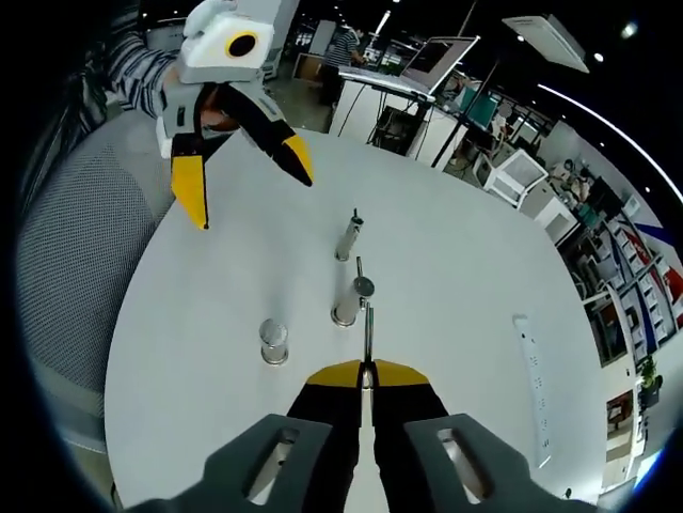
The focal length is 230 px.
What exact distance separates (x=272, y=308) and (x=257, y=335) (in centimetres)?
3.3

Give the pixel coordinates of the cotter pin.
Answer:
[366, 330]

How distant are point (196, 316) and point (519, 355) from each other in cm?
45.1

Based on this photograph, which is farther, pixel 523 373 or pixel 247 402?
pixel 523 373

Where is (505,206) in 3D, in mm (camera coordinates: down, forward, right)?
(-190, 642, 520)

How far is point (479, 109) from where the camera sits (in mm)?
1198

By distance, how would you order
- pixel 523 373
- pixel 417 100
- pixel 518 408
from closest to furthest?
pixel 518 408 < pixel 523 373 < pixel 417 100

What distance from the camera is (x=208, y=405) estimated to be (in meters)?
0.135

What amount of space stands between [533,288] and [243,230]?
58.7 centimetres

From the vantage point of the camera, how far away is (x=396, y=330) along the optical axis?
0.798ft

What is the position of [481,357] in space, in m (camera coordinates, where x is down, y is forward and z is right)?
(0.132, 0.255, 0.174)

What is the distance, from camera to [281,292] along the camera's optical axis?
227 mm

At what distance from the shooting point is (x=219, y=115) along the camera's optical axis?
15.8cm

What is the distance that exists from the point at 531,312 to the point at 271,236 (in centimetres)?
49.6

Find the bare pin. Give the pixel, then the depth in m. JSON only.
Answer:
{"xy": [274, 342], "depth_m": 0.136}

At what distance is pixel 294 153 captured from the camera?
0.174 meters

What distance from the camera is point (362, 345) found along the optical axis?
0.221m

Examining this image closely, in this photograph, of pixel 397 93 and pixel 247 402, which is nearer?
pixel 247 402

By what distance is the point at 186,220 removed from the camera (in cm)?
23.3
